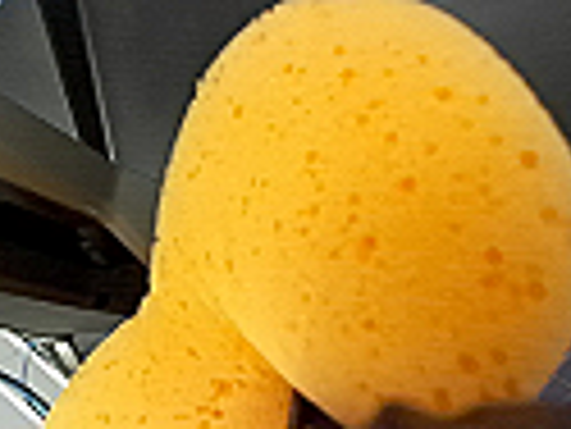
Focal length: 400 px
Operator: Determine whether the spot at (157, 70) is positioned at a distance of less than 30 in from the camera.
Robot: Yes.
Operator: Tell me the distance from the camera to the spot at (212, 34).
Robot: 13.4 in.
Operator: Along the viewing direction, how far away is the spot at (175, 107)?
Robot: 14.4 in.
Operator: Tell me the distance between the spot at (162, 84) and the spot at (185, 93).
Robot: 1.1 in.
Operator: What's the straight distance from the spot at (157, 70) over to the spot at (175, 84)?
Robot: 1.0 in.
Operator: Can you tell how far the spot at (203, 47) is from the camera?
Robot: 13.6 in.
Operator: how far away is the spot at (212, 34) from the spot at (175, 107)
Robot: 2.8 in.
